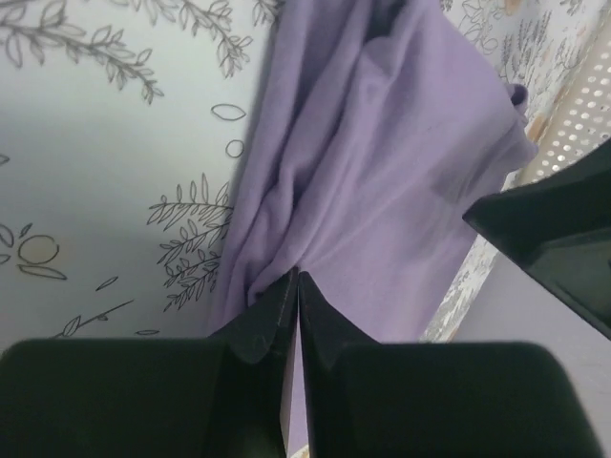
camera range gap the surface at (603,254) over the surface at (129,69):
0.061 m
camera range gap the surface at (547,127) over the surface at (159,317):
0.291 m
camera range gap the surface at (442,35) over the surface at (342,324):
0.038 m
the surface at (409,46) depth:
0.120 m
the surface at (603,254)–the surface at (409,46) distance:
0.106 m
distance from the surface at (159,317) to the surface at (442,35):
0.134 m
